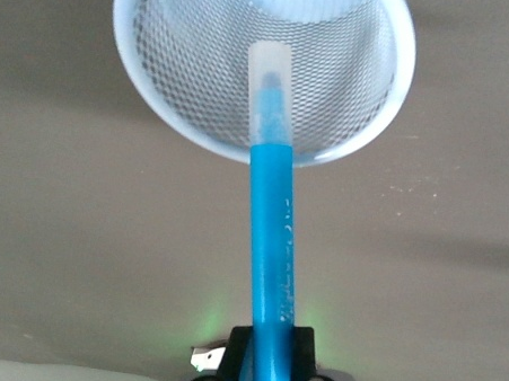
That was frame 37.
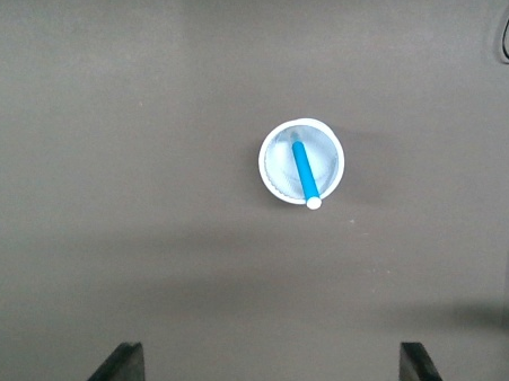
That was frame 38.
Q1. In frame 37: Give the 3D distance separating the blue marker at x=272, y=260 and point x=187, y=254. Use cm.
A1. The 3D distance between the blue marker at x=272, y=260 and point x=187, y=254 comes to 30.2 centimetres.

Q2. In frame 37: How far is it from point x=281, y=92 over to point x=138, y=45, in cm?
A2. Straight-line distance, point x=281, y=92 to point x=138, y=45: 4.6 centimetres.

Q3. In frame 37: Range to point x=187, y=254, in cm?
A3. The picture puts point x=187, y=254 at a depth of 43.5 centimetres.

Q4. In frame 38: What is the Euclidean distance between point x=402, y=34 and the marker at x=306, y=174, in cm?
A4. From point x=402, y=34 to the marker at x=306, y=174 it is 21.2 centimetres.

